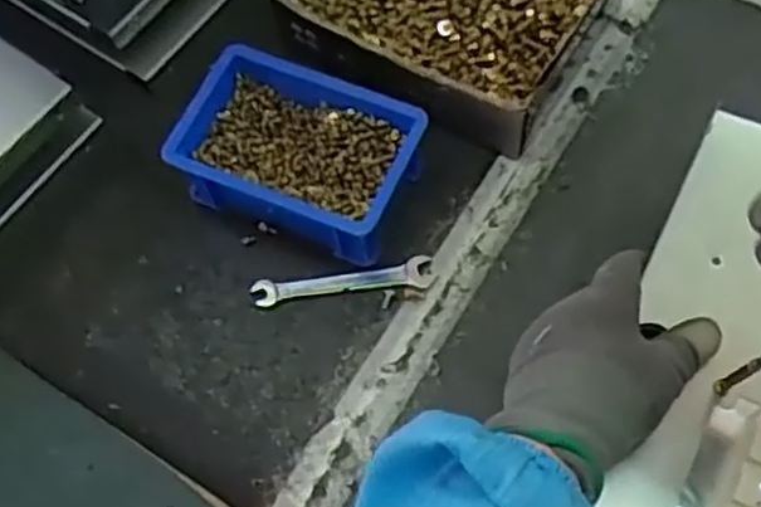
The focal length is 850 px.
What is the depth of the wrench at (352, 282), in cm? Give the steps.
Edge pixels: (251, 296), (430, 271)
Real span parallel to the image plane ≈ 12.0 cm
Apparent span = √((430 − 251)² + (296 − 271)²) = 181 px
Distance from the camera = focal length × real span ÷ apparent span = 850 × 12.0 ÷ 181 = 56.4 cm
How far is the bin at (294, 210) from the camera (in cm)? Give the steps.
Edge pixels: (185, 107), (396, 191)
Real span parallel to the image plane ≈ 15.4 cm
Apparent span = √((396 − 185)² + (191 − 107)²) = 227 px
Distance from the camera = focal length × real span ÷ apparent span = 850 × 15.4 ÷ 227 = 57.7 cm
